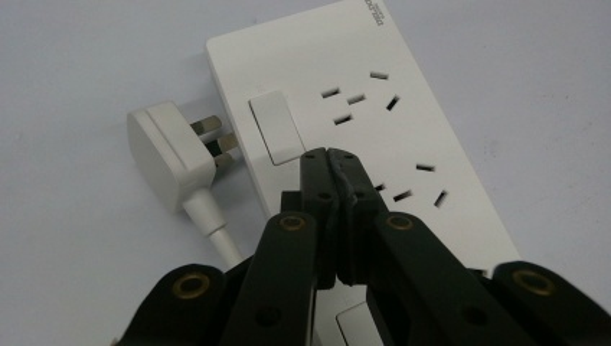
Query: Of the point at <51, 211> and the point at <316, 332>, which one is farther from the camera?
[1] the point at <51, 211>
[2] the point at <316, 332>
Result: [1]
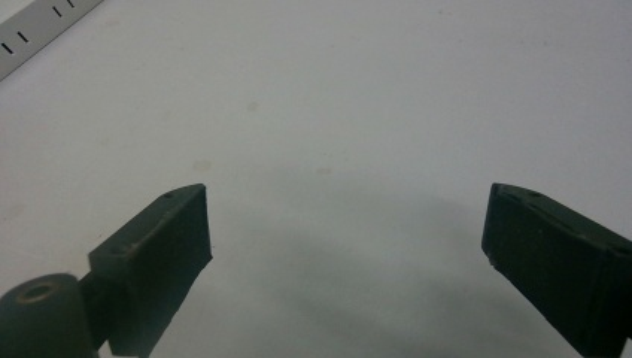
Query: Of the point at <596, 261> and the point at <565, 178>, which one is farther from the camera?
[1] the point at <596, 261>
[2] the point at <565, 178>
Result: [2]
